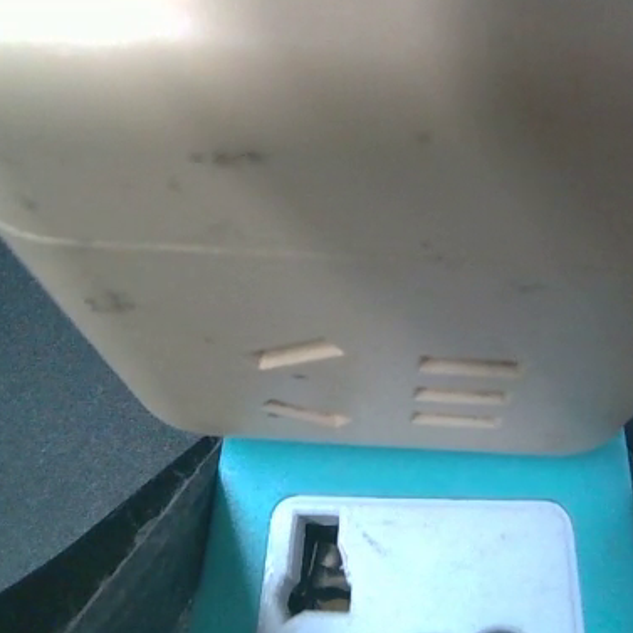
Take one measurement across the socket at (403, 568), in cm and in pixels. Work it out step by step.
Physical span ≈ 3.4 cm
Edges: (264, 568), (576, 568)
Span in the image = 576 - 264 = 312 px
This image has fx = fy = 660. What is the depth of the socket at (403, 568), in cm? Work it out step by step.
Distance from the camera = focal length × physical span / span in the image = 660 × 3.4 / 312 = 7.2 cm
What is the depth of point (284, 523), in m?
0.075
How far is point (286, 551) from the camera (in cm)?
7.3
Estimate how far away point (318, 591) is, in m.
0.074
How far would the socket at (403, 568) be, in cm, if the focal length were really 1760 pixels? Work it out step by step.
Distance from the camera = focal length × physical span / span in the image = 1760 × 3.4 / 312 = 19.2 cm
